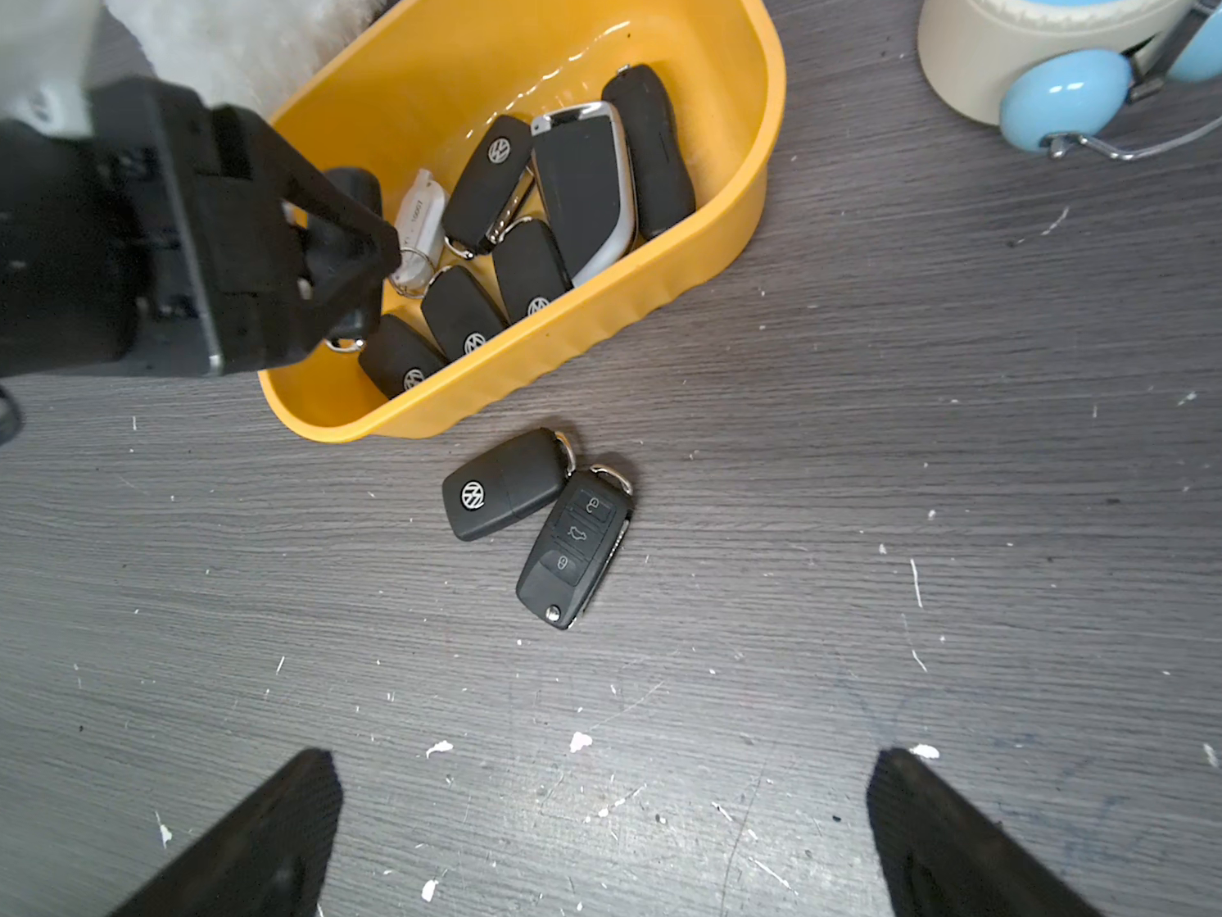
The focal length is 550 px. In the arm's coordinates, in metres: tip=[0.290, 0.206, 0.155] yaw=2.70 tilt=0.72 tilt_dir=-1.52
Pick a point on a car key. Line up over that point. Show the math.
Car key: pixel (590, 515)
Spot straight below the gripper: (758, 645)
Error right in the picture ≈ -0.067 m
Error up in the picture ≈ 0.049 m
Picture right, in the arm's axes = (cos(yaw), sin(yaw)) = (cos(2.70), sin(2.70)) = (-0.904, 0.427)
Picture up, in the arm's axes = (-sin(yaw), cos(yaw)) = (-0.427, -0.904)
Move = error right × picture right + error up × picture up = -0.067 × (-0.904, 0.427) + 0.049 × (-0.427, -0.904) = (0.040, -0.073) m
New position = tip + move = (0.290, 0.206) + (0.040, -0.073) = (0.330, 0.133) m
Distance to move = √(0.040² + (-0.073)²) = 0.083 m
Lined up before the move (within 0.02 m)? 0.083 ≥ 0.02, so no
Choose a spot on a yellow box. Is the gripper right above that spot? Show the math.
Yellow box: pixel (504, 38)
Spot straight below the gripper: (758, 645)
Error right in the picture ≈ -0.100 m
Error up in the picture ≈ 0.254 m
Picture right, in the arm's axes = (cos(yaw), sin(yaw)) = (cos(2.70), sin(2.70)) = (-0.904, 0.427)
Picture up, in the arm's axes = (-sin(yaw), cos(yaw)) = (-0.427, -0.904)
Move = error right × picture right + error up × picture up = -0.100 × (-0.904, 0.427) + 0.254 × (-0.427, -0.904) = (-0.018, -0.272) m
New position = tip + move = (0.290, 0.206) + (-0.018, -0.272) = (0.272, -0.066) m
Distance to move = √((-0.018)² + (-0.272)²) = 0.273 m
Lined up (within 0.02 m)? 0.273 ≥ 0.02, so no
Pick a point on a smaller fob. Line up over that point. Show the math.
Smaller fob: pixel (531, 277)
Spot straight below the gripper: (758, 645)
Error right in the picture ≈ -0.096 m
Error up in the picture ≈ 0.152 m
Picture right, in the arm's axes = (cos(yaw), sin(yaw)) = (cos(2.70), sin(2.70)) = (-0.904, 0.427)
Picture up, in the arm's axes = (-sin(yaw), cos(yaw)) = (-0.427, -0.904)
Move = error right × picture right + error up × picture up = -0.096 × (-0.904, 0.427) + 0.152 × (-0.427, -0.904) = (0.022, -0.178) m
New position = tip + move = (0.290, 0.206) + (0.022, -0.178) = (0.312, 0.028) m
Distance to move = √(0.022² + (-0.178)²) = 0.179 m
Lined up before the move (within 0.02 m)? 0.179 ≥ 0.02, so no
